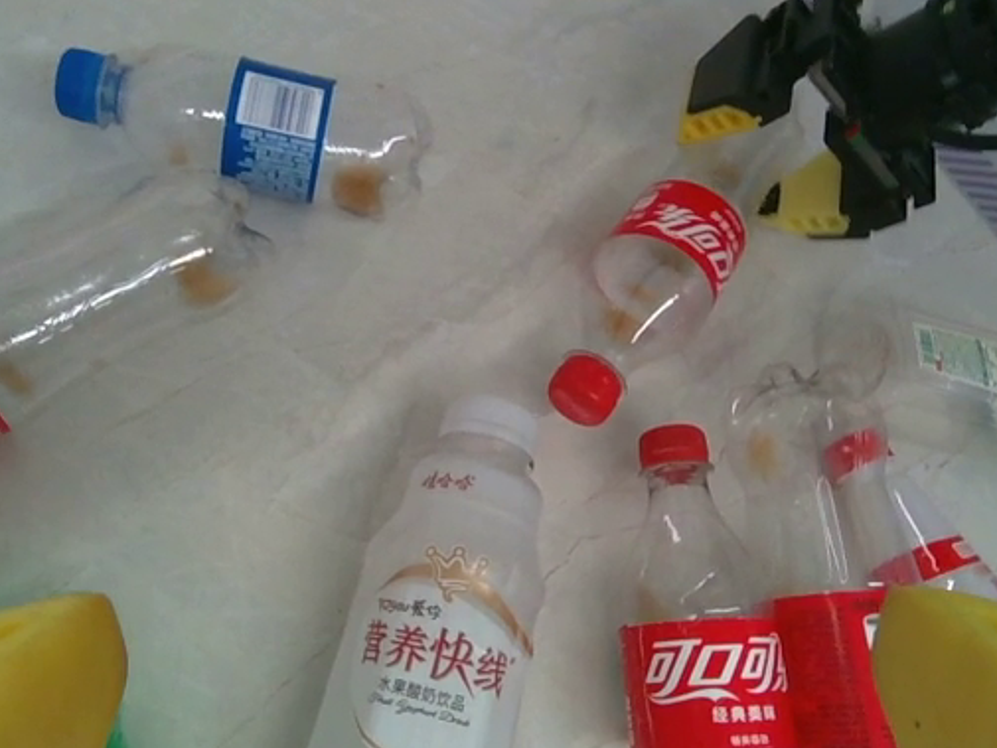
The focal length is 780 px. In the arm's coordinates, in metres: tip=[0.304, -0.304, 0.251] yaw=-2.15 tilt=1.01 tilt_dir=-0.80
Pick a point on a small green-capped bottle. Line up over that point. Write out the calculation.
Small green-capped bottle: pixel (976, 368)
Spot straight below the gripper: (290, 731)
Offset right in the picture ≈ 0.311 m
Offset up in the picture ≈ 0.164 m
Picture right, in the arm's axes = (cos(yaw), sin(yaw)) = (cos(-2.15), sin(-2.15)) = (-0.547, -0.837)
Picture up, in the arm's axes = (-sin(yaw), cos(yaw)) = (0.837, -0.547)
Move = offset right * picture right + offset up * picture up = 0.311 * (-0.547, -0.837) + 0.164 * (0.837, -0.547) = (-0.033, -0.350) m
Target = tip + move = (0.304, -0.304) + (-0.033, -0.350) = (0.271, -0.654) m
Length of the move = sqrt((-0.033)^2 + (-0.350)^2) = 0.352 m
Already lined up (within 0.02 m)? 0.352 >= 0.02, so no
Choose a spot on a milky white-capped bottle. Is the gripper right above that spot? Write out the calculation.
Milky white-capped bottle: pixel (443, 634)
Spot straight below the gripper: (290, 731)
Offset right in the picture ≈ 0.038 m
Offset up in the picture ≈ 0.026 m
Picture right, in the arm's axes = (cos(yaw), sin(yaw)) = (cos(-2.15), sin(-2.15)) = (-0.547, -0.837)
Picture up, in the arm's axes = (-sin(yaw), cos(yaw)) = (0.837, -0.547)
Move = offset right * picture right + offset up * picture up = 0.038 * (-0.547, -0.837) + 0.026 * (0.837, -0.547) = (0.001, -0.046) m
Target = tip + move = (0.304, -0.304) + (0.001, -0.046) = (0.305, -0.350) m
Length of the move = sqrt(0.001^2 + (-0.046)^2) = 0.046 m
Lined up (within 0.02 m)? 0.046 >= 0.02, so no
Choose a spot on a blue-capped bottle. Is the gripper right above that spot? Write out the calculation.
Blue-capped bottle: pixel (245, 121)
Spot straight below the gripper: (290, 731)
Offset right in the picture ≈ -0.053 m
Offset up in the picture ≈ 0.225 m
Picture right, in the arm's axes = (cos(yaw), sin(yaw)) = (cos(-2.15), sin(-2.15)) = (-0.547, -0.837)
Picture up, in the arm's axes = (-sin(yaw), cos(yaw)) = (0.837, -0.547)
Move = offset right * picture right + offset up * picture up = -0.053 * (-0.547, -0.837) + 0.225 * (0.837, -0.547) = (0.217, -0.079) m
Target = tip + move = (0.304, -0.304) + (0.217, -0.079) = (0.521, -0.383) m
Length of the move = sqrt(0.217^2 + (-0.079)^2) = 0.231 m
Lined up (within 0.02 m)? 0.231 >= 0.02, so no
